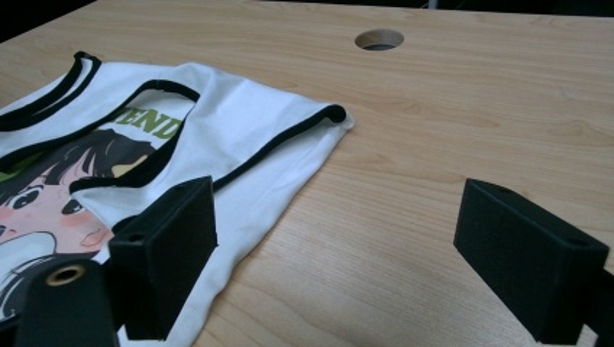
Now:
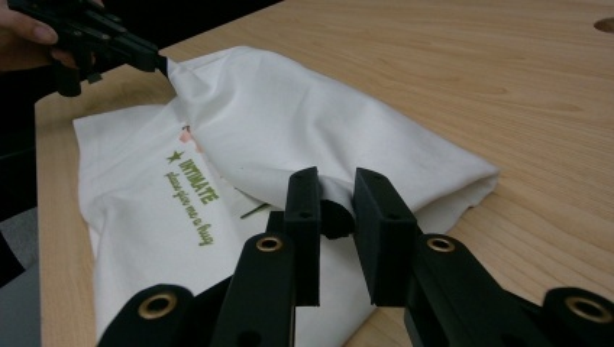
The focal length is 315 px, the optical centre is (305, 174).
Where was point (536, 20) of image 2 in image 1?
[311, 36]
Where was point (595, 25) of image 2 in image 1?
[356, 40]
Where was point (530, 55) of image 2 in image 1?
[303, 81]
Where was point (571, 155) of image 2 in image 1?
[326, 211]
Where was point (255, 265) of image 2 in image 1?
on the gripper
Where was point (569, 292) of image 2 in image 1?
on the gripper
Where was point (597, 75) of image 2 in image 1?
[353, 102]
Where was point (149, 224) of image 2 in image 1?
out of view
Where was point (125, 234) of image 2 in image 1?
out of view
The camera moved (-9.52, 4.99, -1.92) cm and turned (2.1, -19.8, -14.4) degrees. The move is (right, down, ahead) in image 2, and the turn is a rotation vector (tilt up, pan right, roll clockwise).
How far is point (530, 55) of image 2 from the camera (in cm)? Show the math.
Same point in image 1: (303, 81)
Lens distortion: small
With the camera's turn undone = (303, 81) rotated by (-2.1, 19.8, 14.4) degrees = (438, 104)
Shift in x = 438 - 530 = -92 px
Pixels from centre = 438 - 305 = 133 px
Depth = (focal length * move right - pixels from centre * move ahead) / shift = (315 * (-9.52) - 133 * (-1.92)) / (-92) = (-2998.8 - (-255.36)) / (-92) = -2743.44 / (-92) = 29.8 cm
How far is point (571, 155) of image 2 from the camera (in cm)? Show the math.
Same point in image 1: (326, 211)
Lens distortion: small
With the camera's turn undone = (326, 211) rotated by (-2.1, 19.8, 14.4) degrees = (429, 245)
Shift in x = 429 - 571 = -142 px
Pixels from centre = 429 - 305 = 124 px
Depth = (focal length * move right - pixels from centre * move ahead) / shift = (315 * (-9.52) - 124 * (-1.92)) / (-142) = (-2998.8 - (-238.08)) / (-142) = -2760.72 / (-142) = 19.4 cm
